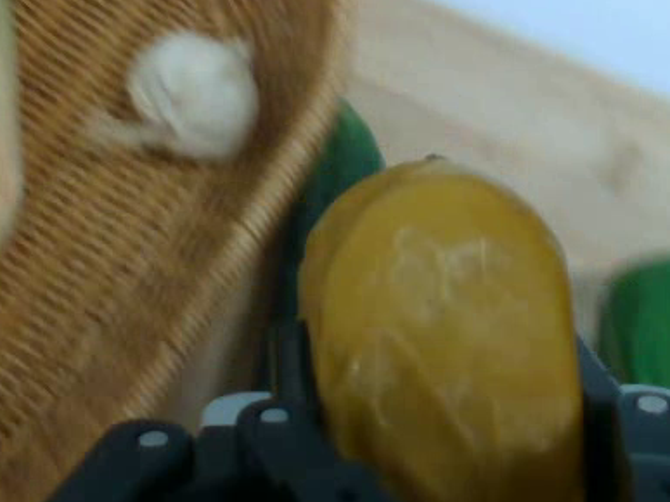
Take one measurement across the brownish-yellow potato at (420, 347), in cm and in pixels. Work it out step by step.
Real span ~ 4.1 cm
Edges: (309, 353), (575, 341)
Apparent span = sqrt((575 - 309)**2 + (353 - 341)**2) = 266 px
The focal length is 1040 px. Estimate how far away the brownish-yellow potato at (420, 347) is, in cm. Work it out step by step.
Depth = focal length * real span / apparent span = 1040 * 4.1 / 266 = 16.0 cm
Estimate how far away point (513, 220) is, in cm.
16.8
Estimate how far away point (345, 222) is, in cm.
17.6
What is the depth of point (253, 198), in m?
0.336
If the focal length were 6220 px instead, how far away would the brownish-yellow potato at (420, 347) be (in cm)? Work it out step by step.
Depth = focal length * real span / apparent span = 6220 * 4.1 / 266 = 95.9 cm
